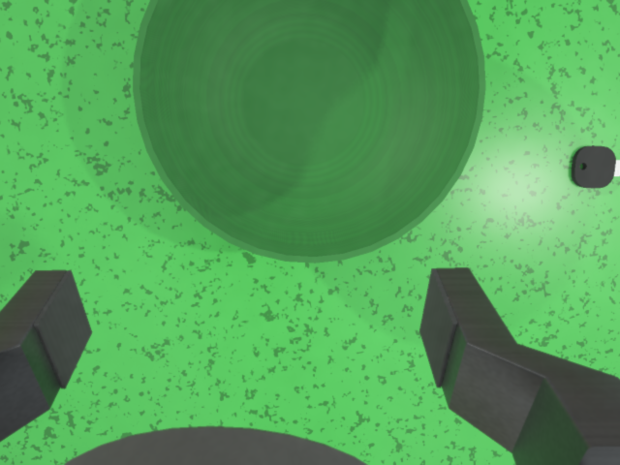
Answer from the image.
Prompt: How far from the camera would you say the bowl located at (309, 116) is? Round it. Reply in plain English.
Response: It's 25 centimetres away.

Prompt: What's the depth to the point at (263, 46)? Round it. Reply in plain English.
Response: Around 24 centimetres.

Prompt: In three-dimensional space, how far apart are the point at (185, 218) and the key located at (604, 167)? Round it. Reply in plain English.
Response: About 23 centimetres.

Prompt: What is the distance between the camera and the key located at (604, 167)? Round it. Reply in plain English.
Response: It's roughly 27 centimetres from the lens.

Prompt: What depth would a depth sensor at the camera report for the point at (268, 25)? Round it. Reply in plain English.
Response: I'd say 24 centimetres.

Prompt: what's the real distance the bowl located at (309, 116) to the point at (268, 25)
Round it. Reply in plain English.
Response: Roughly 5 centimetres in a straight line.

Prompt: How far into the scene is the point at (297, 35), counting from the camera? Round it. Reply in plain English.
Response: I'd estimate 25 centimetres.

